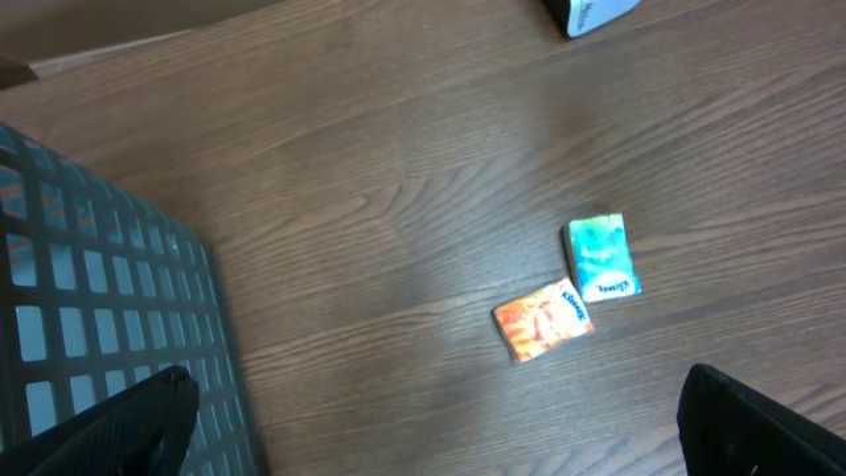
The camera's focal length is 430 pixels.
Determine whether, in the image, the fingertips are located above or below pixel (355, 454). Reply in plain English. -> The fingertips appear above pixel (355, 454) in the image.
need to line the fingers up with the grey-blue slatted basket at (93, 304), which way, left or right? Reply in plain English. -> Relative to the end effector, the grey-blue slatted basket at (93, 304) falls on the left.
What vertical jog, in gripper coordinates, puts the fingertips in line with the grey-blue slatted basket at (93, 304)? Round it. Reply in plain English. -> For the arm to point straight at the grey-blue slatted basket at (93, 304), its up/down shift in the end effector's frame is 0.07 m down.
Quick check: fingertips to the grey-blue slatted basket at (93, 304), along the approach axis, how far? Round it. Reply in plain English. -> The forward distance from the fingertips along the gripper's axis to the grey-blue slatted basket at (93, 304) is 0.13 m.
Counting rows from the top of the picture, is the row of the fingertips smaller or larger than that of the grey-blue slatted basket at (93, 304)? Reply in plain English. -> The row number is larger for the fingertips.
